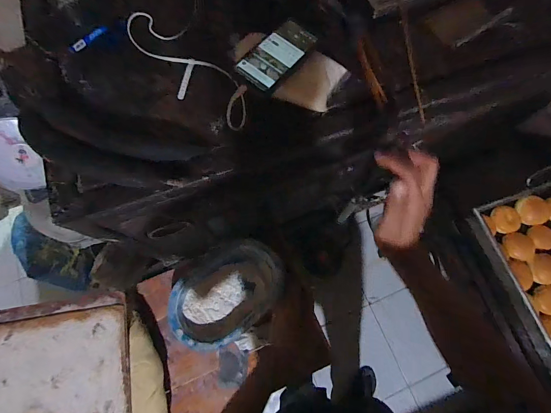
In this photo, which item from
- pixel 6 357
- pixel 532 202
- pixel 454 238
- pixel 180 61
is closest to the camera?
pixel 180 61

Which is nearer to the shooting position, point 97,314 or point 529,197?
point 97,314

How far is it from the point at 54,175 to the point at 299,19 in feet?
1.66

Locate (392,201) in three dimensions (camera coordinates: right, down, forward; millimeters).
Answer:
(145, -7, 366)

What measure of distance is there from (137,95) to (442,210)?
1.04 meters

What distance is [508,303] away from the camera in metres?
0.82

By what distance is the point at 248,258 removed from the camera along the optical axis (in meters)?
0.96

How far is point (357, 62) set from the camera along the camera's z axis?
1.805ft

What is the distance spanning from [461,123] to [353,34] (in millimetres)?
613

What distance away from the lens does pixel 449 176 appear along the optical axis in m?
1.04

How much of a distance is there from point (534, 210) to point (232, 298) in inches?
38.39

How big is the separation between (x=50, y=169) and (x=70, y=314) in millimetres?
476

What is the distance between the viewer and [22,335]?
787 millimetres

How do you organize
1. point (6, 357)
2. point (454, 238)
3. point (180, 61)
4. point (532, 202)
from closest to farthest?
point (180, 61), point (6, 357), point (532, 202), point (454, 238)

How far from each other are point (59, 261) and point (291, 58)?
145.5 cm

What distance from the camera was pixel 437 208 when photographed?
1095mm

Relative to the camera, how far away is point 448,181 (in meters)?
1.04

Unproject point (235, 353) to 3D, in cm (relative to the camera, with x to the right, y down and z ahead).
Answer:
(-11.2, 42.7, 90.2)

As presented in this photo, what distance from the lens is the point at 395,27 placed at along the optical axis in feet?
1.89

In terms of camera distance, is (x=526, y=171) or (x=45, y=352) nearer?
(x=45, y=352)

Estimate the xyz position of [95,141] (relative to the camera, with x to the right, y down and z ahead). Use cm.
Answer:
(-30.0, -11.0, 51.3)

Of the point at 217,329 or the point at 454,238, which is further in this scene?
the point at 454,238

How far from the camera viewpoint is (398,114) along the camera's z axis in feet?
1.80
